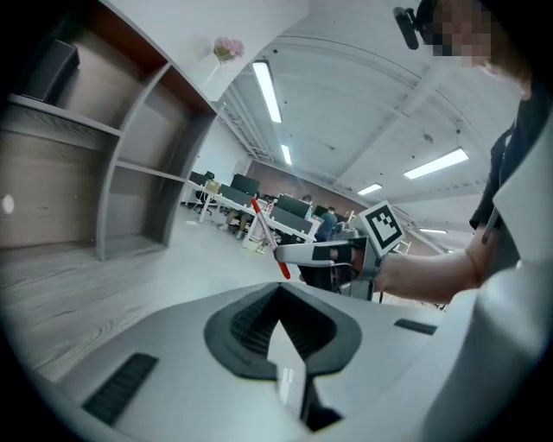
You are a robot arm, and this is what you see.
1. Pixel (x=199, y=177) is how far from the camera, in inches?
approximately 100.7 in
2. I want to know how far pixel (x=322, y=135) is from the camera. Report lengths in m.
approximately 2.391 m
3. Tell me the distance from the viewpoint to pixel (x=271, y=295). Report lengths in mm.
approximately 91 mm
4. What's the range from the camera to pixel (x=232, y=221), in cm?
approximately 320.8 cm
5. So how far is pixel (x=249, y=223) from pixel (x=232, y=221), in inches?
approximately 24.0 in
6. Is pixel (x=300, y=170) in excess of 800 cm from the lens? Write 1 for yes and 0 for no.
0
